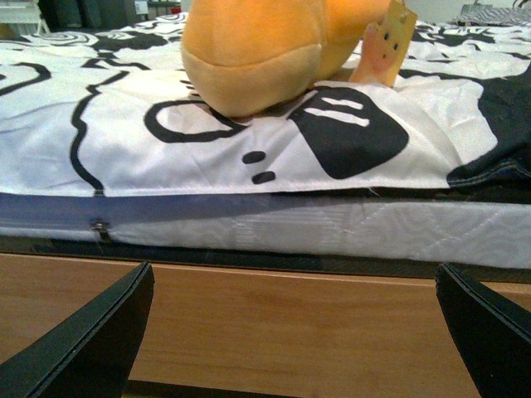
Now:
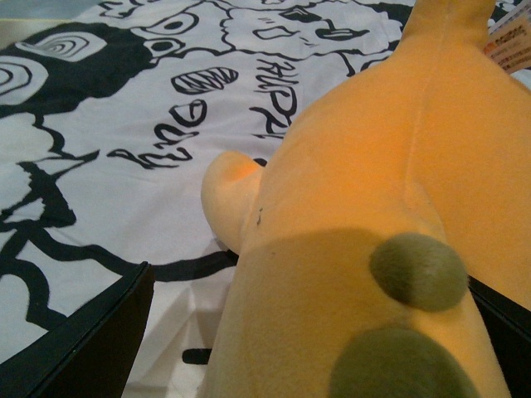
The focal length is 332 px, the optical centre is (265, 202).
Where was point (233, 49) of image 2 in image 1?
hidden
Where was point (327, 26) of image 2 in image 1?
hidden
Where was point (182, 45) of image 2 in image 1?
hidden
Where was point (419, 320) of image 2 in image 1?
out of view
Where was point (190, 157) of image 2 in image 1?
hidden
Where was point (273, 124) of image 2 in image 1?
hidden
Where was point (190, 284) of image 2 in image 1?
hidden
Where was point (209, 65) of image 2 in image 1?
hidden
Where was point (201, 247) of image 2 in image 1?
hidden
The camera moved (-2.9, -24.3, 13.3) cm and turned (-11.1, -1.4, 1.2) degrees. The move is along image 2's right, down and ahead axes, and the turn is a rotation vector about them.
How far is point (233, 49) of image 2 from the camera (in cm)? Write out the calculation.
Same point in image 1: hidden, so can't triangulate
Depth by eye: about 48.5 cm
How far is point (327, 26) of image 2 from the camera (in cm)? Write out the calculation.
Same point in image 1: hidden, so can't triangulate
Depth by eye: about 57.4 cm
